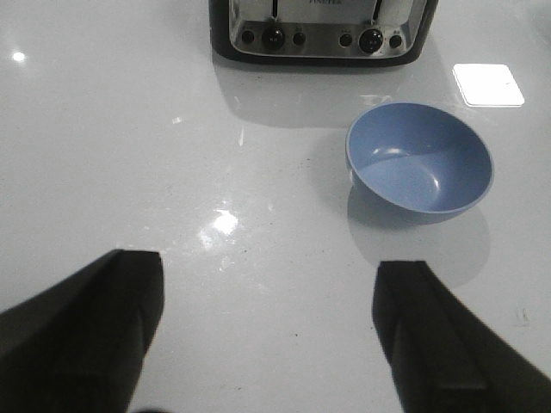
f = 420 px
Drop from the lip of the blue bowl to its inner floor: 2 inches
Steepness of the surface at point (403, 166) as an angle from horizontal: 9 degrees
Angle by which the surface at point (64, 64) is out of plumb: 90 degrees
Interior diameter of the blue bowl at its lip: 5 inches
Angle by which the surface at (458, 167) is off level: 62 degrees
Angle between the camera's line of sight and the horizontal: 57 degrees
